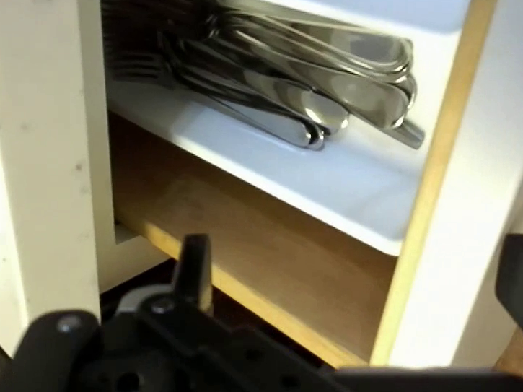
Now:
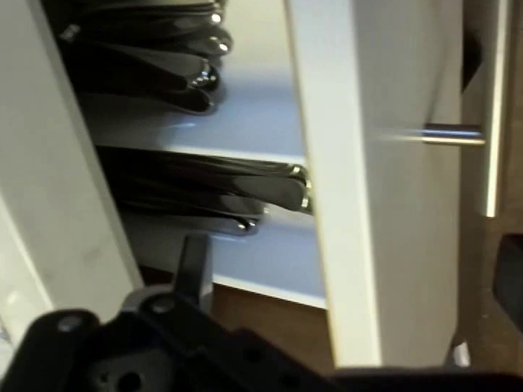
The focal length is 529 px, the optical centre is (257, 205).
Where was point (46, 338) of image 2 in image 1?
on the gripper
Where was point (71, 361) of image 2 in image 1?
on the gripper
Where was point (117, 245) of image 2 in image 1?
[77, 11]
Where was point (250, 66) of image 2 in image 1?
out of view
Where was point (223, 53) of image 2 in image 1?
out of view
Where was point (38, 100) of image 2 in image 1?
out of view
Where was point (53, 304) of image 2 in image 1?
out of view
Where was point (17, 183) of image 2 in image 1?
out of view
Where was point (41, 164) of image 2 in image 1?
out of view
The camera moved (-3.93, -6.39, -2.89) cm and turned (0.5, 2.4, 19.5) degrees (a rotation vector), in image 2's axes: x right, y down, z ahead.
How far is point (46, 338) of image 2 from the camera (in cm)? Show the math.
Match in image 1: it moves with the camera, so can't triangulate
Depth by eye ≈ 10.2 cm
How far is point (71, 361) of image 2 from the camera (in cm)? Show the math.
Match in image 1: it moves with the camera, so can't triangulate
Depth by eye ≈ 9.6 cm
